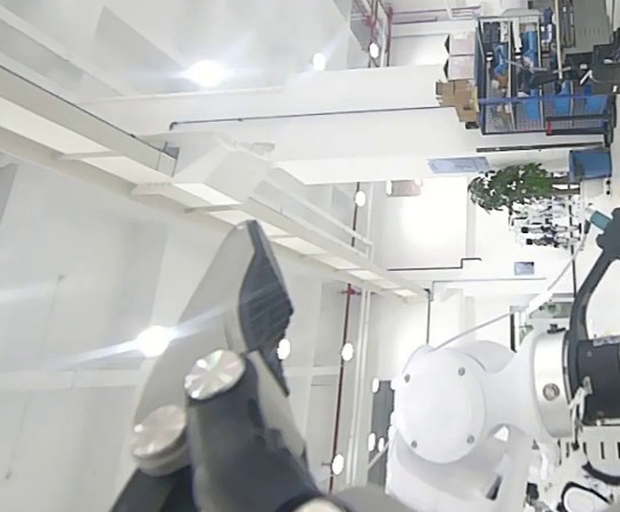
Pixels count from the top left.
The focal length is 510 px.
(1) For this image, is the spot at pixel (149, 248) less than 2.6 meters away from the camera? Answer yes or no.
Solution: No.
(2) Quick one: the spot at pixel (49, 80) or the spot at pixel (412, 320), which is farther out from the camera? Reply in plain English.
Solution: The spot at pixel (412, 320), I'd say.
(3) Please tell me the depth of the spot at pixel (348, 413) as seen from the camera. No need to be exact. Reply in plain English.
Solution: I'd estimate 7.6 meters.
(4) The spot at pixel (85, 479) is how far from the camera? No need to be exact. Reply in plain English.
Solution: I'd estimate 5.3 meters.
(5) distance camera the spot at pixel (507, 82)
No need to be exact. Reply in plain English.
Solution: I'd estimate 4.6 meters.
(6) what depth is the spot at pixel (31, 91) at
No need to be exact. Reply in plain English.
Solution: Around 4.2 meters.
